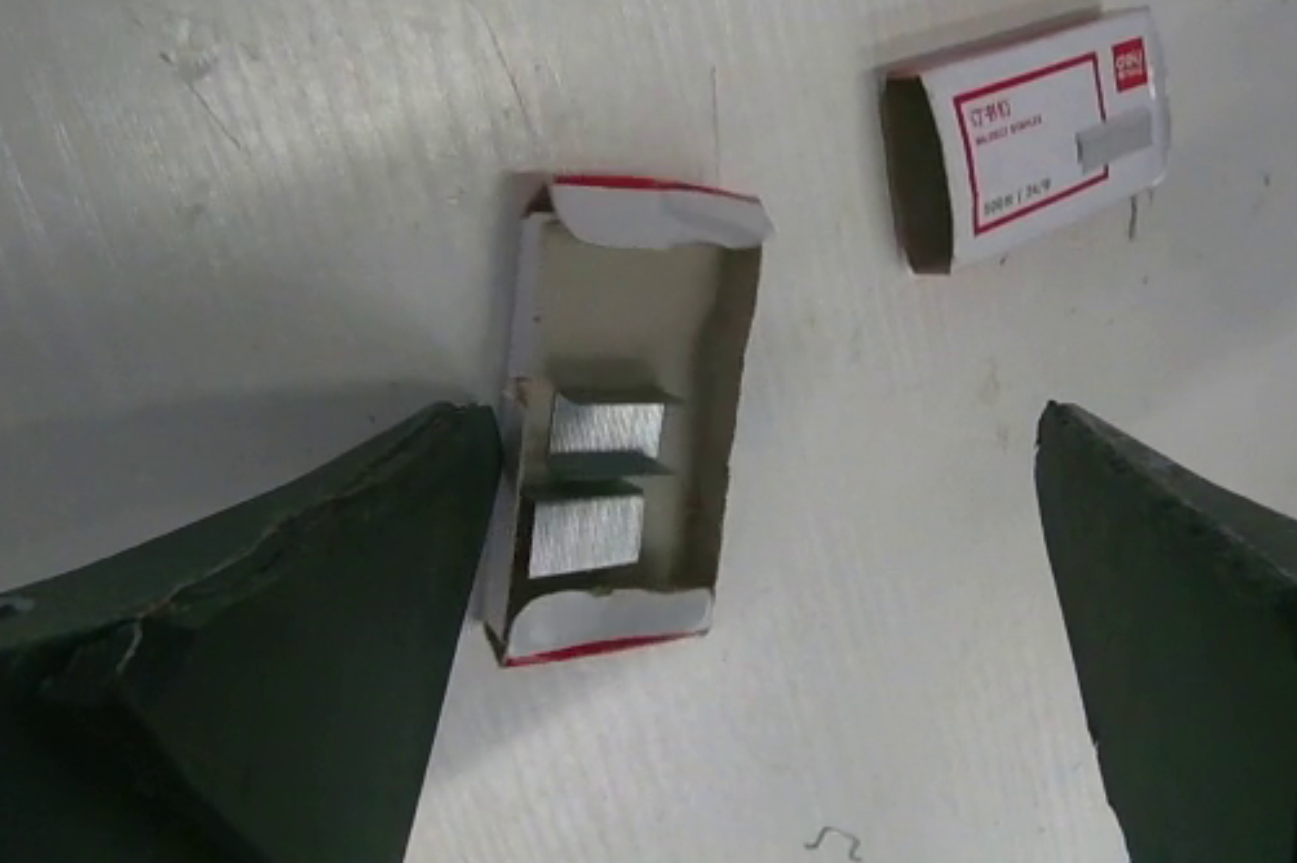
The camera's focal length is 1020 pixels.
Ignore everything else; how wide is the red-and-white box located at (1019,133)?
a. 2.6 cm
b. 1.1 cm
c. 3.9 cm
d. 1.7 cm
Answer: c.
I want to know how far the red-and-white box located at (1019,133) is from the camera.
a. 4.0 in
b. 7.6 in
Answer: b.
